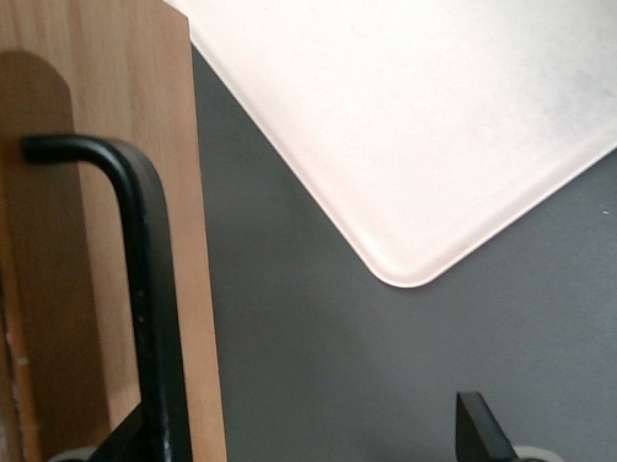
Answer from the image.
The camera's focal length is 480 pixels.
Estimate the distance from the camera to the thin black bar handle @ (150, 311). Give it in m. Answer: 0.118 meters
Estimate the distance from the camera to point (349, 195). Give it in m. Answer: 0.382 meters
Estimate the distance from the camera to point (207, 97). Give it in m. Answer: 0.399 meters
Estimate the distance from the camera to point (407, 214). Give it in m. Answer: 0.374 meters
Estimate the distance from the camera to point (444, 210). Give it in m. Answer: 0.367 meters
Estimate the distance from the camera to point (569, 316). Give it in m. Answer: 0.358 meters
